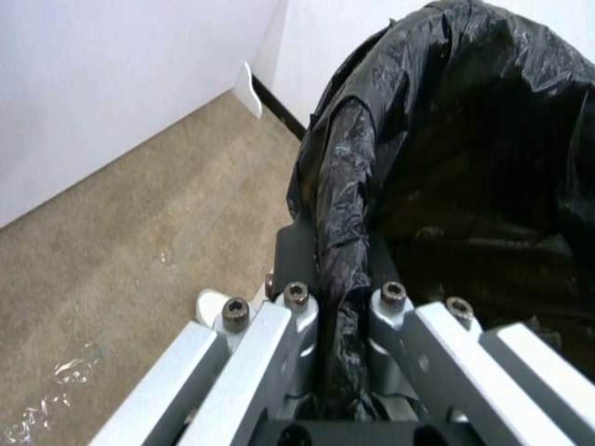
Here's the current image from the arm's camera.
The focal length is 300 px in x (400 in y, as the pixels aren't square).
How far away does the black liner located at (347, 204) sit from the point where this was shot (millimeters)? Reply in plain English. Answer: The distance between the lens and the black liner located at (347, 204) is 112 mm.
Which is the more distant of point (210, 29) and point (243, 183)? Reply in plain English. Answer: Comparing point (243, 183) and point (210, 29), the more distant object is point (243, 183).
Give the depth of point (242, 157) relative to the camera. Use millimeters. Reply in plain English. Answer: The scene depth at point (242, 157) is 1008 mm.
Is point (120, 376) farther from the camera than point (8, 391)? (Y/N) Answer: Y
